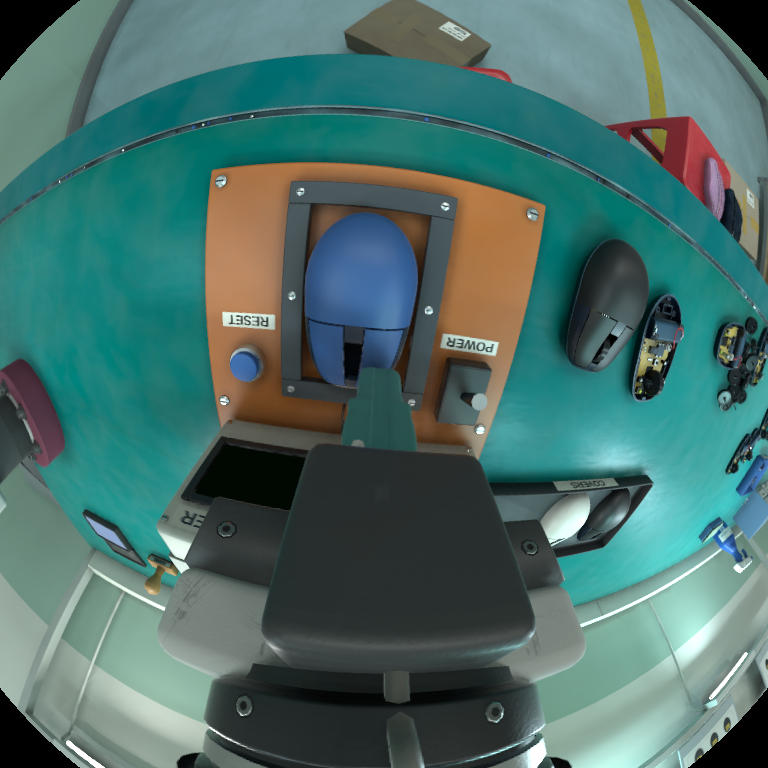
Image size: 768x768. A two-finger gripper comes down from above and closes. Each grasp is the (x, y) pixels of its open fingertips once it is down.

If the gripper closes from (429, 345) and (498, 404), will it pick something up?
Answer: Yes

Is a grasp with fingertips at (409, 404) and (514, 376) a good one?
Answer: Yes

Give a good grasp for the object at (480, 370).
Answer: [[425, 390], [497, 398]]

